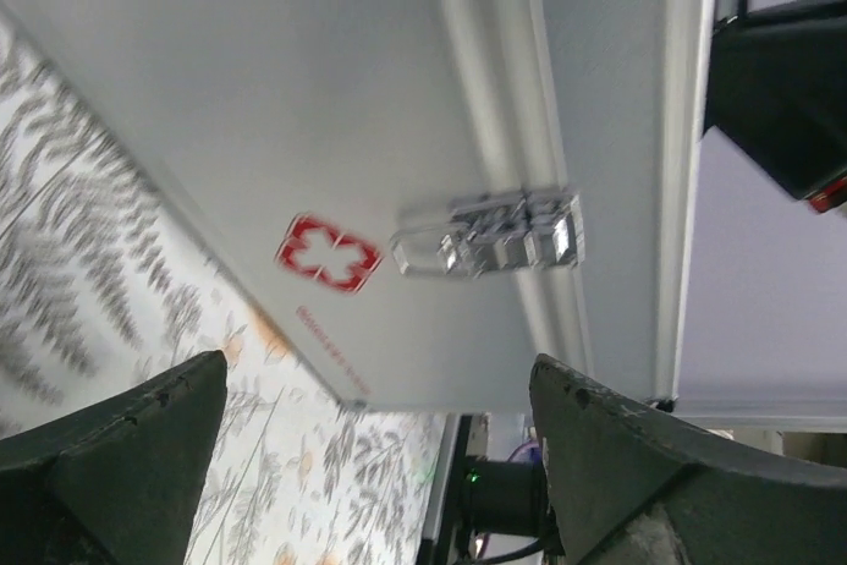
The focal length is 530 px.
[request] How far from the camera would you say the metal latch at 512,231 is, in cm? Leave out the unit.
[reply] 14.9
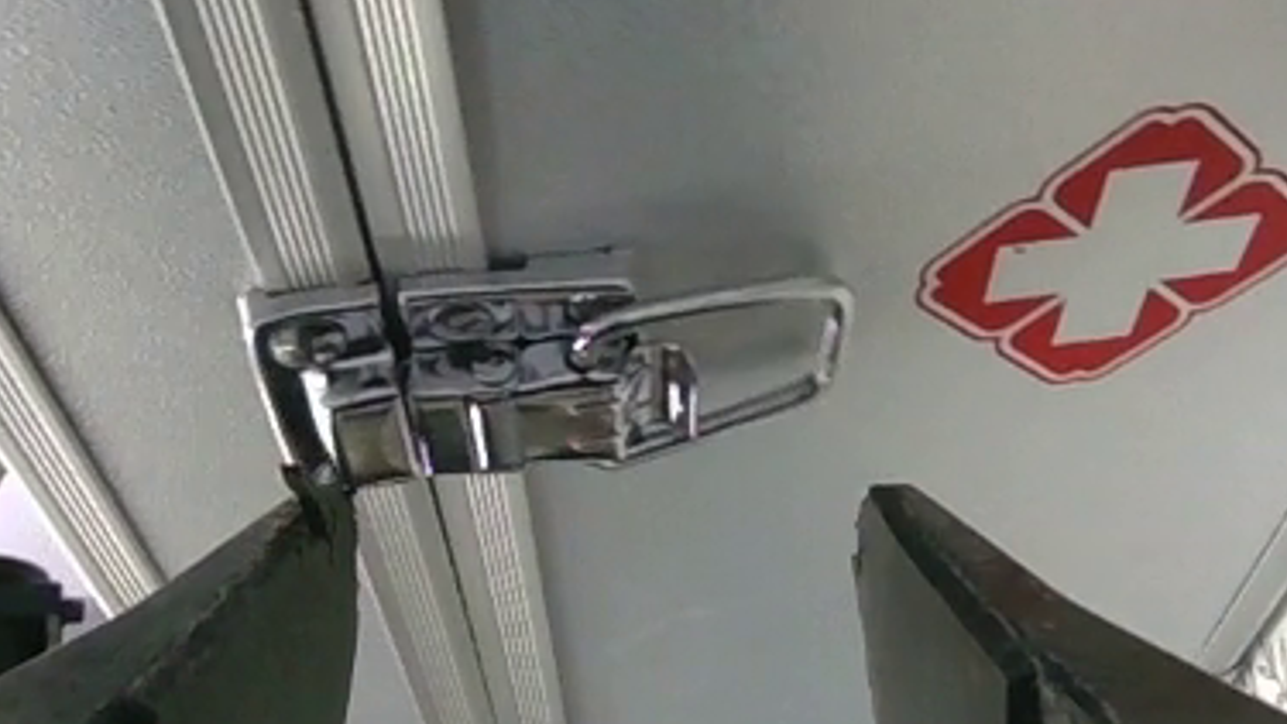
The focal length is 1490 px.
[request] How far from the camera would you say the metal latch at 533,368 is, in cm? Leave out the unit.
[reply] 13.7
